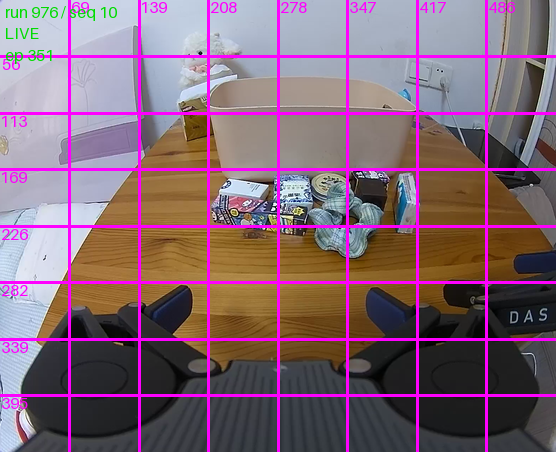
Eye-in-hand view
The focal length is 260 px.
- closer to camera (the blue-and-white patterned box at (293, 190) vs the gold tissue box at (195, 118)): blue-and-white patterned box
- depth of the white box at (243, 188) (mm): 343
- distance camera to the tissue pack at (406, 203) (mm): 268
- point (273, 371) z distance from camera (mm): 58
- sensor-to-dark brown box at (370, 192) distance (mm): 307
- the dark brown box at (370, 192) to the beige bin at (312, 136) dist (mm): 99
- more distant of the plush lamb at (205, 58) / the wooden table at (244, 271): plush lamb
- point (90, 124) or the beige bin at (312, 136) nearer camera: beige bin at (312, 136)
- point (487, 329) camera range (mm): 67
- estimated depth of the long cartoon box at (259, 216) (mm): 294
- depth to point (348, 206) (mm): 290
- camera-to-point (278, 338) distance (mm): 208
